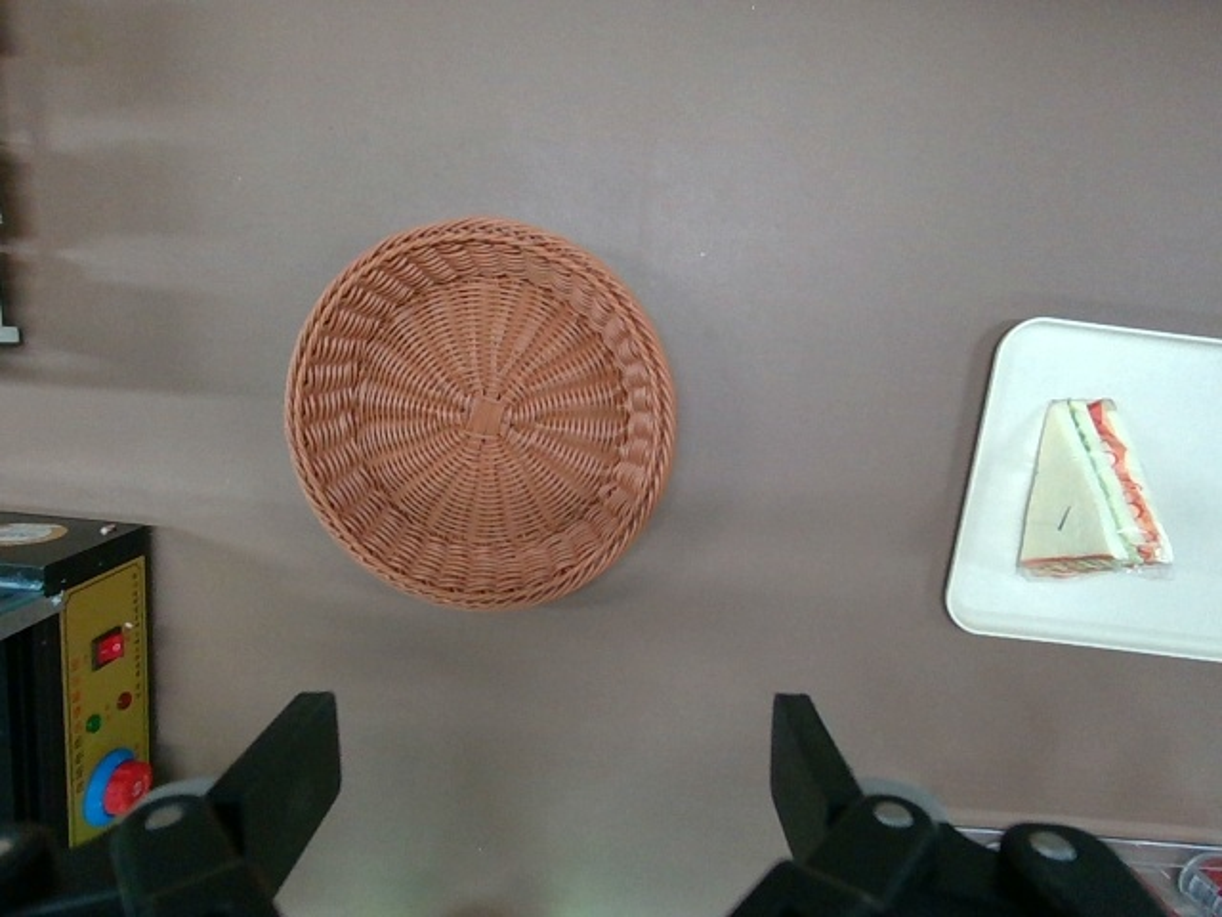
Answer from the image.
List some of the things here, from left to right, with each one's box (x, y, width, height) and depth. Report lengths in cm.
black yellow control box: [0, 512, 153, 334], 55.0 cm
brown wicker basket: [286, 218, 390, 391], 59.4 cm
white rectangular tray: [945, 319, 277, 342], 59.3 cm
wrapped sandwich: [1020, 399, 152, 178], 53.5 cm

